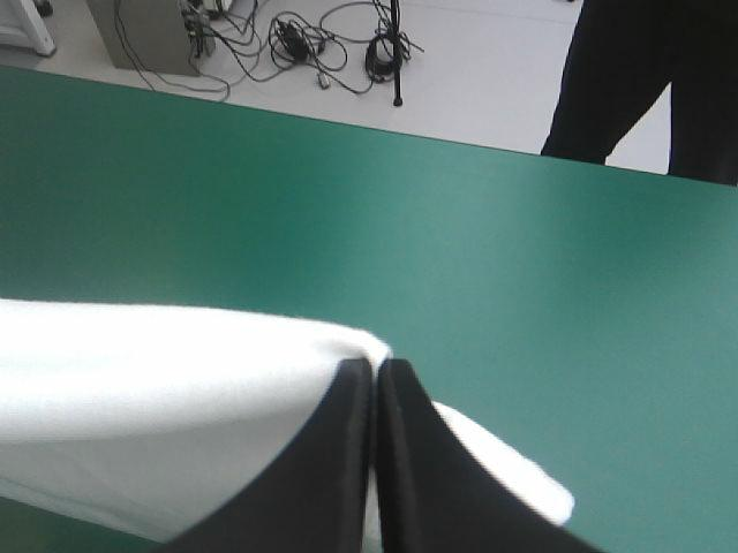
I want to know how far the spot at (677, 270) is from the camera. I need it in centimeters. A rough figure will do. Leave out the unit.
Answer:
59
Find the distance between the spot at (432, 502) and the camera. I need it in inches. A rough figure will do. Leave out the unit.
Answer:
3
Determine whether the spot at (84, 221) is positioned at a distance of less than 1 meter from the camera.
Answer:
yes
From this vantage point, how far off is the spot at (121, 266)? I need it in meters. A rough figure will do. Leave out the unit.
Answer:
0.61
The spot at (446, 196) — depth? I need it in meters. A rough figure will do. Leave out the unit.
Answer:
0.66
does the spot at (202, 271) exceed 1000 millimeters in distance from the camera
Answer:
no
